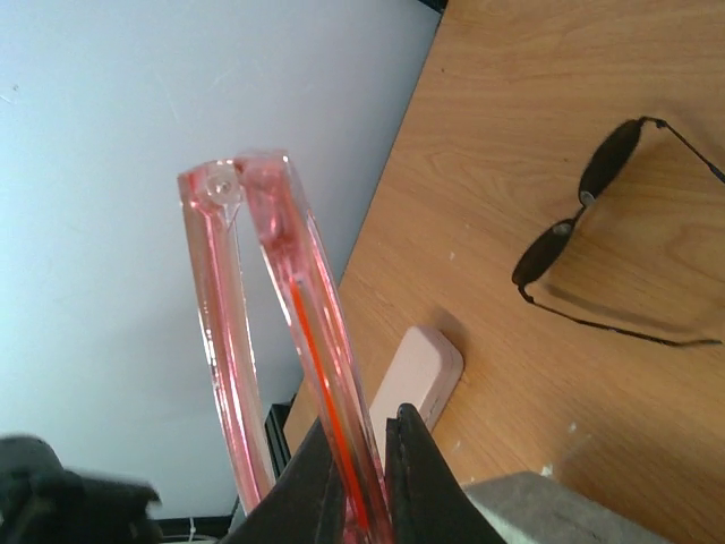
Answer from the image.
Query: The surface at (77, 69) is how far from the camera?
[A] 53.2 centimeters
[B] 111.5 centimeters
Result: [A]
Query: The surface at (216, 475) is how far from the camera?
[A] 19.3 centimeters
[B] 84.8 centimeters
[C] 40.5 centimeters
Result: [B]
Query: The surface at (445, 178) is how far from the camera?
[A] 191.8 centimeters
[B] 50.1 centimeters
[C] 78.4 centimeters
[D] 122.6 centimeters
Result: [B]
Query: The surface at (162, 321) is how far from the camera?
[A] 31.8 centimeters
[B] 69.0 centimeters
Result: [B]
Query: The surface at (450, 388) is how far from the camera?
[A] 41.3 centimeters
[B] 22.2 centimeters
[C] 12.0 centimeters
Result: [A]
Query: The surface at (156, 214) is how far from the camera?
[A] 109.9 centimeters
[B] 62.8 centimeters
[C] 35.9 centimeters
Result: [B]
